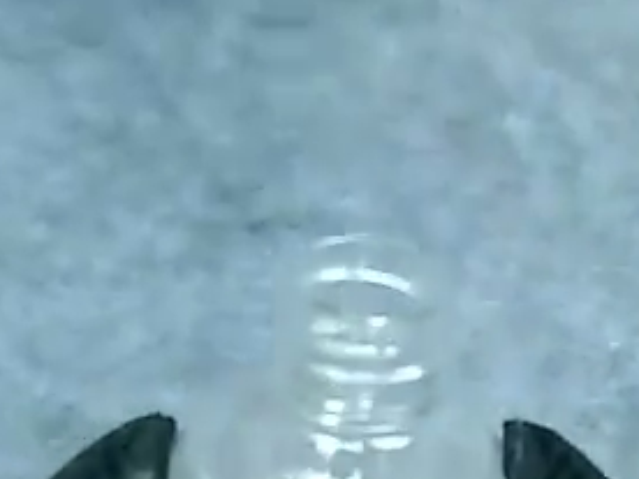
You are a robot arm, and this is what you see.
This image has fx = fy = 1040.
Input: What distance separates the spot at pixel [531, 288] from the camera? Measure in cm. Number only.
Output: 19
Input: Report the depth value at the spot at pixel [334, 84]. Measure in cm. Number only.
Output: 18
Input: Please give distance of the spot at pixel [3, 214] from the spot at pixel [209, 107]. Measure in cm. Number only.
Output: 4
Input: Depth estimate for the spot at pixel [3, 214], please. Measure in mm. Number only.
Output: 186
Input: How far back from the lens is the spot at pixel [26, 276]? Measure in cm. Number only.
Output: 19
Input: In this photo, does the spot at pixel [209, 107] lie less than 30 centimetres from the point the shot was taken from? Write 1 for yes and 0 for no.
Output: 1
